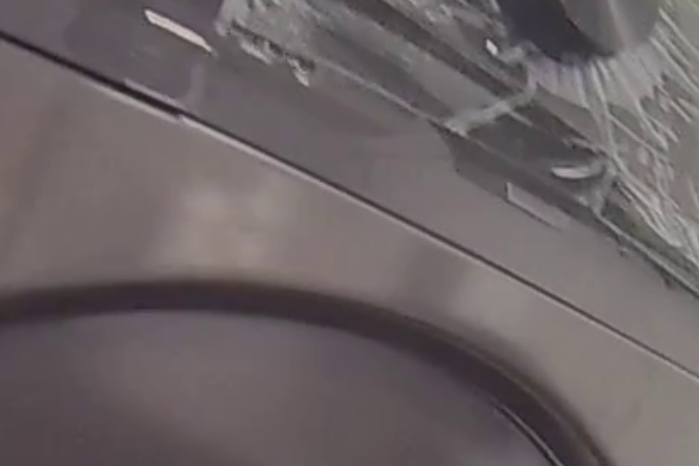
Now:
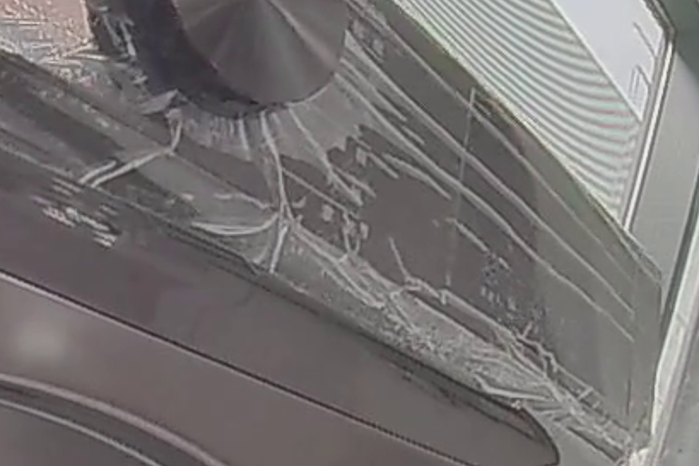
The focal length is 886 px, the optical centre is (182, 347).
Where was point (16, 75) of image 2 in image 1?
[402, 28]
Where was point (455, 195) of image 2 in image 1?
out of view
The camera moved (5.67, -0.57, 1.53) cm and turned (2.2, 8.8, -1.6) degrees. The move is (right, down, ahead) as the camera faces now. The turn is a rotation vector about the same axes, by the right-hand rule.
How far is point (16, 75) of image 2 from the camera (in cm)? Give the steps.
In image 1: (402, 28)
Lens distortion: too large to triangulate
Estimated depth ≈ 18.2 cm
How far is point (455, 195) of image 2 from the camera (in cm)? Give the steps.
In image 1: out of view, so can't triangulate
Estimated depth ≈ 28.2 cm
